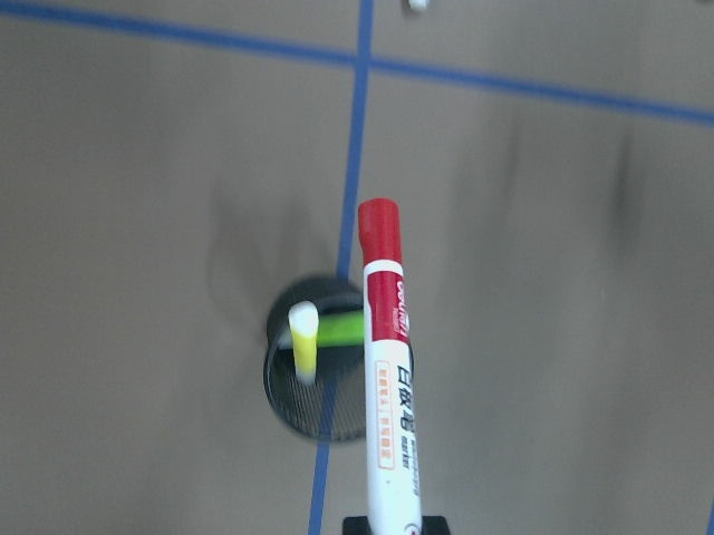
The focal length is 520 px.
> How far off is the spot at x=9, y=143 from whoever took this picture? [millimeters]
The range from the camera to the spot at x=9, y=143 is 343 mm.
> How far from the spot at x=376, y=396 is the spot at x=83, y=71? [millimeters]
Measured in 3D, the distance from the spot at x=83, y=71 to the spot at x=376, y=396 is 314 mm.
> Camera-wise, the spot at x=376, y=396 or the spot at x=153, y=461, which is closer?
Between the spot at x=376, y=396 and the spot at x=153, y=461, the one that comes first in depth is the spot at x=376, y=396.
> distance from camera to the spot at x=642, y=400? [millimeters]
The estimated depth of the spot at x=642, y=400 from the camera is 464 mm.
